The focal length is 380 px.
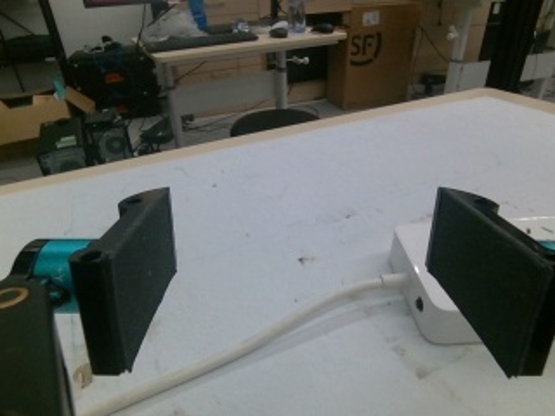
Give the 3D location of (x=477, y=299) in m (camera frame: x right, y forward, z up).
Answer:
(0.046, 0.087, -0.021)

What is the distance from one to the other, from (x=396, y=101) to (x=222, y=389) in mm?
2896

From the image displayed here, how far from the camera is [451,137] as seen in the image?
0.501 m

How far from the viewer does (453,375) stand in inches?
8.40

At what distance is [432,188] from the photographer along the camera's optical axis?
391 mm

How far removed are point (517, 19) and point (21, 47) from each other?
9.007 feet

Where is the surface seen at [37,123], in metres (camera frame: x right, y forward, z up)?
(-1.334, 2.046, 0.467)

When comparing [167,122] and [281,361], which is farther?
[167,122]

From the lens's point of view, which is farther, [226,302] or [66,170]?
[66,170]

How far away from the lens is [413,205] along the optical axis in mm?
365

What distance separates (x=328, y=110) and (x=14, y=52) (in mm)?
2119

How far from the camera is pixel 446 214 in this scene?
0.334ft

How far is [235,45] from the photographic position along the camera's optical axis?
4.696 ft

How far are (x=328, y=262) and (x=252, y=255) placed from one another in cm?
6.2

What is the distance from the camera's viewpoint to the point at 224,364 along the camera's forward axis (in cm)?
22.3

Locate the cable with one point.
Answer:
(292,319)

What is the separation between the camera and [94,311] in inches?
2.73

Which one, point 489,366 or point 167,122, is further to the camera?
point 167,122
